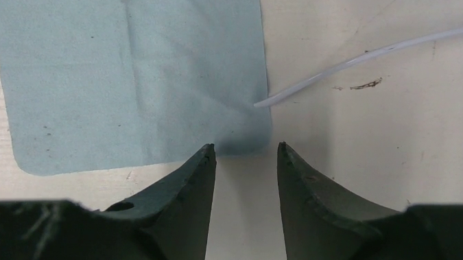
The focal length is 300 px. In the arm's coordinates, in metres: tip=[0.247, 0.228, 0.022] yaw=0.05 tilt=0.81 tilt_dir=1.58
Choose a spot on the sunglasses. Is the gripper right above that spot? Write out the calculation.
Sunglasses: at (396, 47)
Spot straight below the gripper: (245, 148)
Error right in the picture ≈ 0.080 m
Error up in the picture ≈ 0.053 m
Picture right, in the arm's axes = (cos(yaw), sin(yaw)) = (cos(0.05), sin(0.05)) = (0.999, 0.050)
Picture up, in the arm's axes = (-sin(yaw), cos(yaw)) = (-0.050, 0.999)
Move = error right × picture right + error up × picture up = 0.080 × (0.999, 0.050) + 0.053 × (-0.050, 0.999) = (0.077, 0.057) m
New position = tip + move = (0.247, 0.228) + (0.077, 0.057) = (0.324, 0.285) m
Distance to move = √(0.077² + 0.057²) = 0.096 m
Lined up (within 0.02 m)? 0.096 ≥ 0.02, so no
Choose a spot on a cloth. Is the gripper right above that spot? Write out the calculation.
Cloth: at (128, 52)
Spot straight below the gripper: (245, 148)
Error right in the picture ≈ -0.060 m
Error up in the picture ≈ 0.051 m
Picture right, in the arm's axes = (cos(yaw), sin(yaw)) = (cos(0.05), sin(0.05)) = (0.999, 0.050)
Picture up, in the arm's axes = (-sin(yaw), cos(yaw)) = (-0.050, 0.999)
Move = error right × picture right + error up × picture up = -0.060 × (0.999, 0.050) + 0.051 × (-0.050, 0.999) = (-0.062, 0.048) m
New position = tip + move = (0.247, 0.228) + (-0.062, 0.048) = (0.185, 0.276) m
Distance to move = √((-0.062)² + 0.048²) = 0.078 m
Lined up (within 0.02 m)? 0.078 ≥ 0.02, so no
